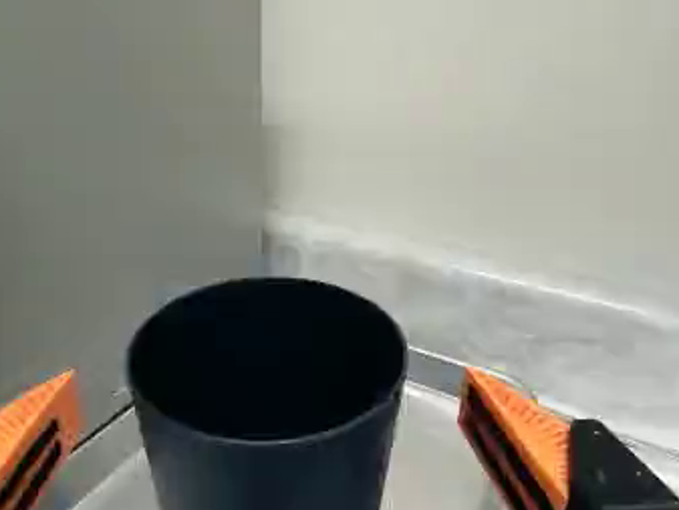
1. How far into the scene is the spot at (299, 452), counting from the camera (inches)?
Approximately 4.6 inches
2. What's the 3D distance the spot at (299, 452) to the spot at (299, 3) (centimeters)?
Approximately 38.1 centimeters
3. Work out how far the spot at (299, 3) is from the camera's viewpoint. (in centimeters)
Approximately 39.9 centimeters
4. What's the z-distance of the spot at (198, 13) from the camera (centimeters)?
Approximately 28.5 centimeters
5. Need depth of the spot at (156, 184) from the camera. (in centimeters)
Approximately 28.3 centimeters
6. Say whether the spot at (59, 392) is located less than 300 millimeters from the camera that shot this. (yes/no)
Yes
